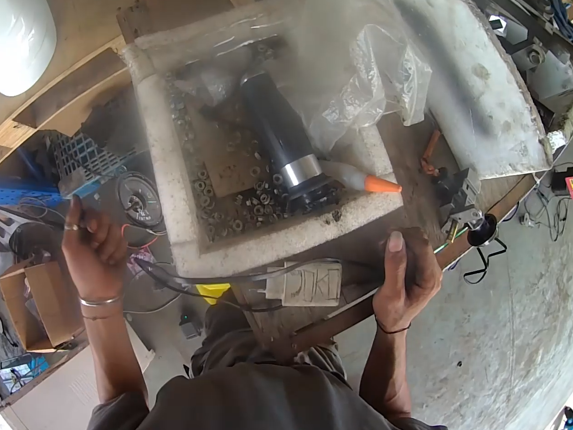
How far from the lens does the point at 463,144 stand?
310 mm

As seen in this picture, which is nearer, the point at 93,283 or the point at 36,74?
the point at 93,283

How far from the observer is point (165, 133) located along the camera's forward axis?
0.210 meters

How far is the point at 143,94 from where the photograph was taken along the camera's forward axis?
0.207 m

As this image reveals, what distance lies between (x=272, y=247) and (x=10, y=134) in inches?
23.52

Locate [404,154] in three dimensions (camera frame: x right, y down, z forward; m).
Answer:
(0.154, -0.075, 0.334)

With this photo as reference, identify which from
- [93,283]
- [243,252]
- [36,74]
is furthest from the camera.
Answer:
[36,74]

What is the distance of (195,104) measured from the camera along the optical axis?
0.851ft

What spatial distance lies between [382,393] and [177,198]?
0.396m

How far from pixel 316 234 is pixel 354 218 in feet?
0.119

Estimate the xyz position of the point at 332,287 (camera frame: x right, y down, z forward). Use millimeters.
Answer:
(51, 76, 292)

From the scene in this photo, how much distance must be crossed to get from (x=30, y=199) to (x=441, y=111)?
156.3 cm

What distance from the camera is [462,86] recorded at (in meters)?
0.258

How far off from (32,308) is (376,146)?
1.766 metres

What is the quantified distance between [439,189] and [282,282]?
0.222 metres

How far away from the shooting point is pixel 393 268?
10.39 inches

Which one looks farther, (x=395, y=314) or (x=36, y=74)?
(x=36, y=74)

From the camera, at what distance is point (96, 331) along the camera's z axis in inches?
10.82

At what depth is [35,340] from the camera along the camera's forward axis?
103.0cm

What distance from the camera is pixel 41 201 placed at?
39.92 inches

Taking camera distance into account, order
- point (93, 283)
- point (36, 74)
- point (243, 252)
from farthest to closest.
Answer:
point (36, 74)
point (93, 283)
point (243, 252)

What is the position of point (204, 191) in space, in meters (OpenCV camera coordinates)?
(-0.081, -0.023, 0.270)
